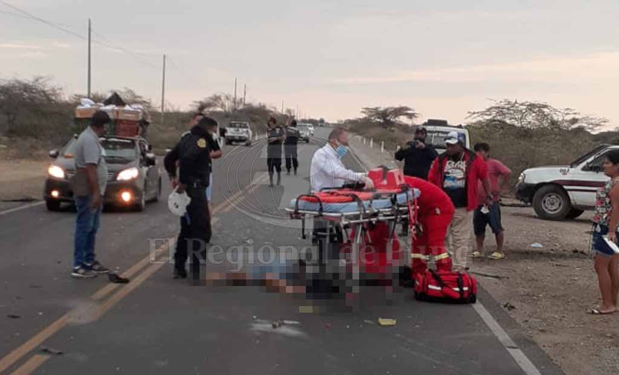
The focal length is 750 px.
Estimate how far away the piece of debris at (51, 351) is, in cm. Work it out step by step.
Opposite edges: (39, 348), (62, 354)
Actual span: about 20.4 cm
Span in the image = sqrt((62 - 39)^2 + (354 - 348)^2) = 24 px
Depth = focal length * actual span / span in the image = 750 * 20.4 / 24 = 637.5 cm
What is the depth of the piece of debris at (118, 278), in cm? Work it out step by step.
Opposite edges: (107, 274), (129, 281)
Actual span: about 28.7 cm
Span in the image = sqrt((129 - 107)^2 + (281 - 274)^2) = 23 px
Depth = focal length * actual span / span in the image = 750 * 28.7 / 23 = 935.9 cm
